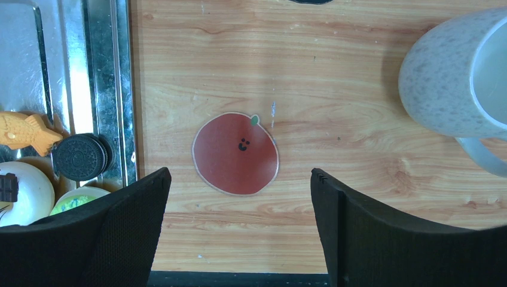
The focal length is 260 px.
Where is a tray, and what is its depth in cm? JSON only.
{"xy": [66, 40], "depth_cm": 23.8}
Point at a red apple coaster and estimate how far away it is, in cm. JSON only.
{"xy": [235, 152], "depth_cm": 25.7}
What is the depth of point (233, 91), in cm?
24.7
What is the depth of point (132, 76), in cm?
24.2
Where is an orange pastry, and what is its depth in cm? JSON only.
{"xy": [25, 131], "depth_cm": 23.7}
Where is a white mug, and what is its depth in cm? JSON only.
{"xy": [453, 73], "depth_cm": 17.0}
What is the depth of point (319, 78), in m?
0.246
